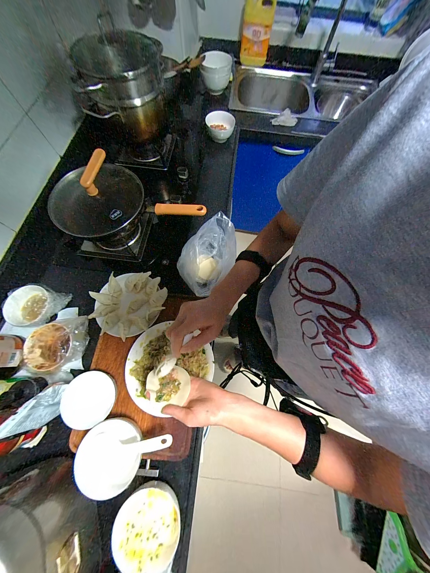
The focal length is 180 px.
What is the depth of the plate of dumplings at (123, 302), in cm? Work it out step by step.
Edge pixels: (89, 294), (167, 294)
Actual size ≈ 22.1 cm
Size in pixels = 167 - 89 = 78 px
Distance = focal length · actual size / size in pixels = 180 · 22.1 / 78 = 51.0 cm
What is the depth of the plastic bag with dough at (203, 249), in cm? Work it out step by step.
Edge pixels: (234, 227), (185, 282)
Actual size ≈ 22.6 cm
Size in pixels = √((234 - 185)² + (282 - 227)²) = 74 px
Distance = focal length · actual size / size in pixels = 180 · 22.6 / 74 = 55.0 cm
